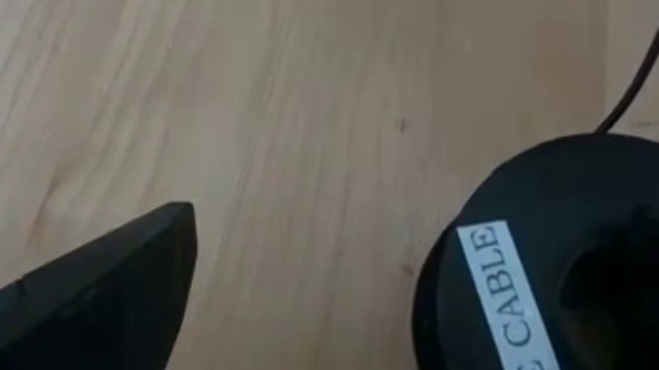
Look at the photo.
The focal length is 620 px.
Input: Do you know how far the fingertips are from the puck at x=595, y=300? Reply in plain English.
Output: The gap from the gripper tips to the puck at x=595, y=300 is around 33 millimetres.
